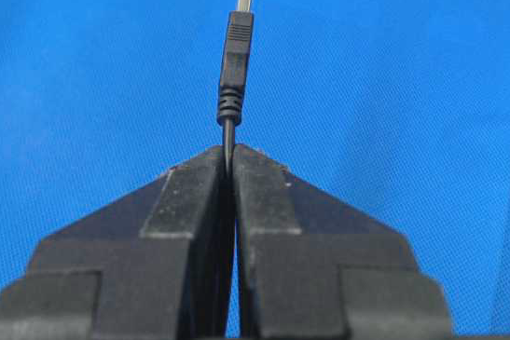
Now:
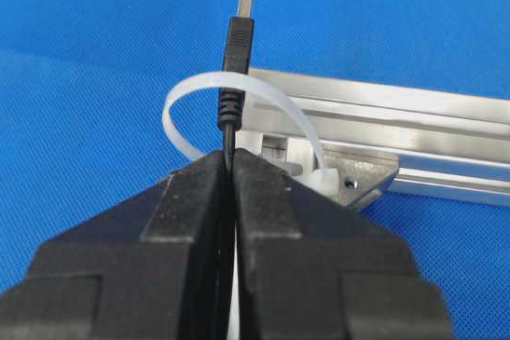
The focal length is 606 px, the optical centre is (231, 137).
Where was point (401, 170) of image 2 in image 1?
out of view
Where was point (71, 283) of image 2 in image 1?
on the gripper
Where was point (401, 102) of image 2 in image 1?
out of view
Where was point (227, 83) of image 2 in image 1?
moved
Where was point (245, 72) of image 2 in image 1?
moved
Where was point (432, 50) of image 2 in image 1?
out of view
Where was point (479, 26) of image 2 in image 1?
out of view
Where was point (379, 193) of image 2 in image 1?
out of view
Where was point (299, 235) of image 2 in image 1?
on the gripper
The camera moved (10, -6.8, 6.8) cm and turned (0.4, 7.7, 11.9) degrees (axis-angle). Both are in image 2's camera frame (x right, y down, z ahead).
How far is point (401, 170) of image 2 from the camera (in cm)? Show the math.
In image 1: out of view, so can't triangulate
Depth by eye ≈ 21.0 cm
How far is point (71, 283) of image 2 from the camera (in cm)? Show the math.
In image 1: it moves with the camera, so can't triangulate
Depth by eye ≈ 8.2 cm
